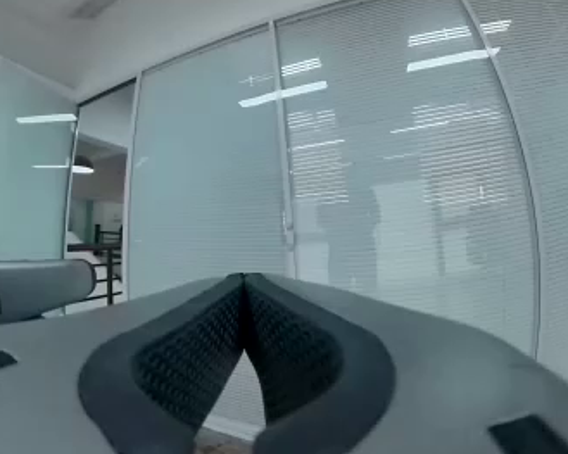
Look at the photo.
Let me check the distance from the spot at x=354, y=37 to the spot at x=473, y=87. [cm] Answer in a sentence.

They're about 58.8 cm apart.

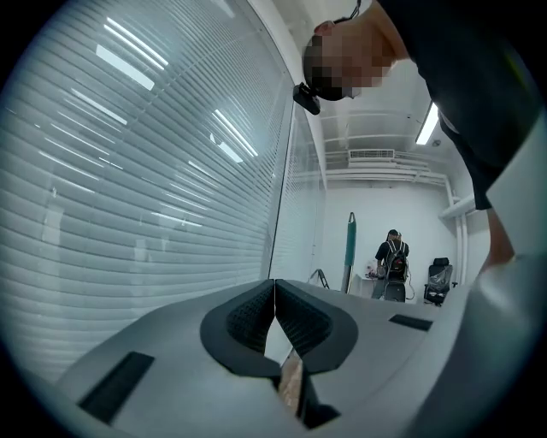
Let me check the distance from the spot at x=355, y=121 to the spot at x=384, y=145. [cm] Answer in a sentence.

They're about 85.0 cm apart.

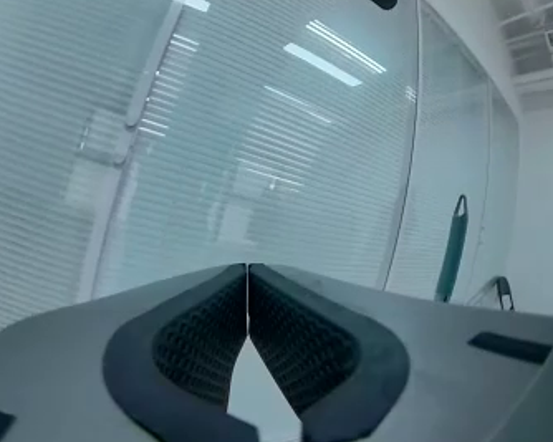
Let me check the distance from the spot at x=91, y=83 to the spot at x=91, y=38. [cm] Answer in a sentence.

They're about 11.7 cm apart.

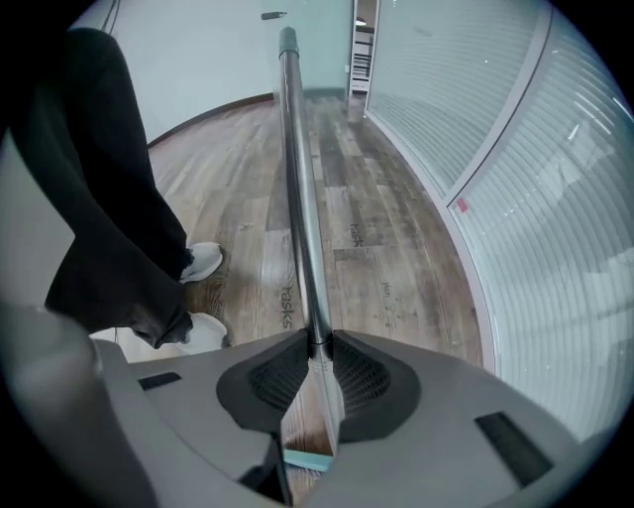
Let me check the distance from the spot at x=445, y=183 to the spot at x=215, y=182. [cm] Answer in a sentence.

They're about 90.7 cm apart.

